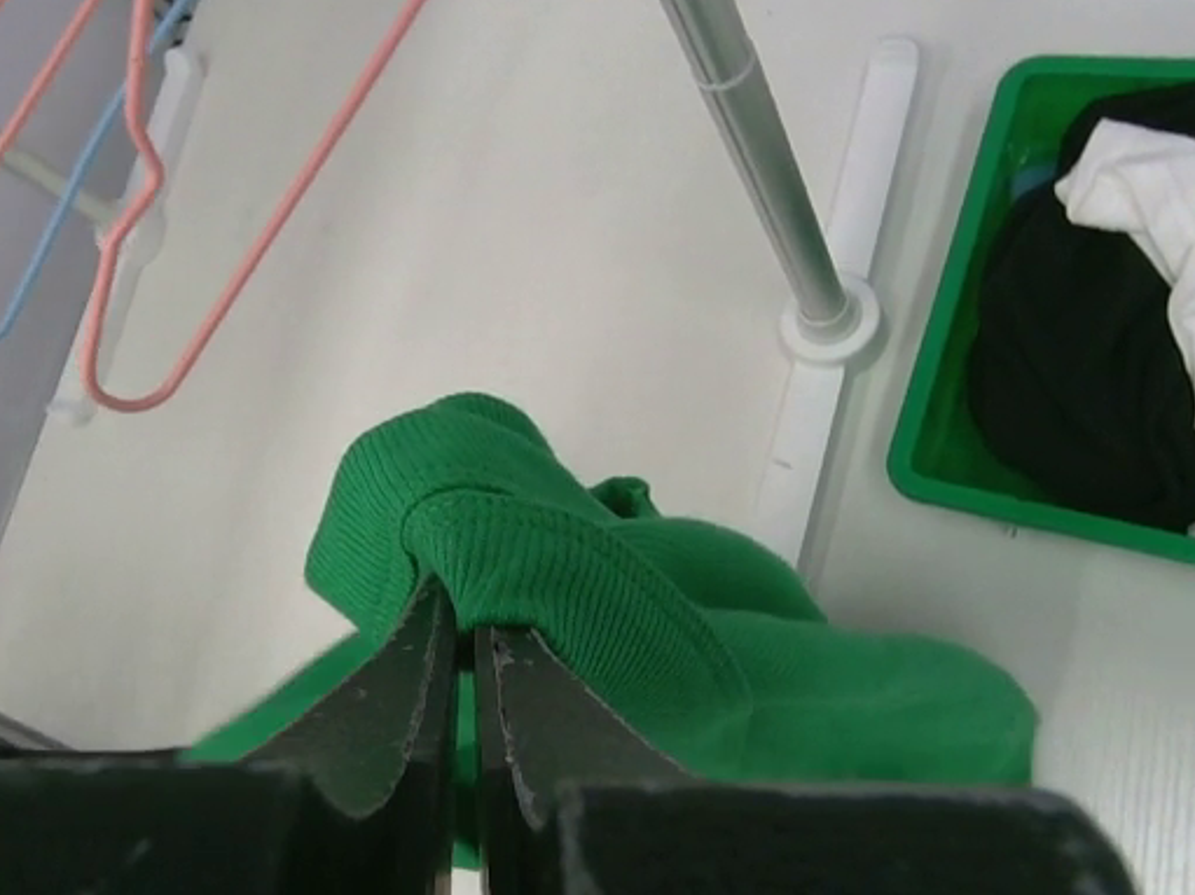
### To move the black garment at (1081,391) farther from the frame's centre, would a left or right pan of the camera help?
Left.

### If you swept your gaze across the photo from one side edge to the other, which edge, left or right, should you start from to reach the black garment at (1081,391) as early as possible?
Right.

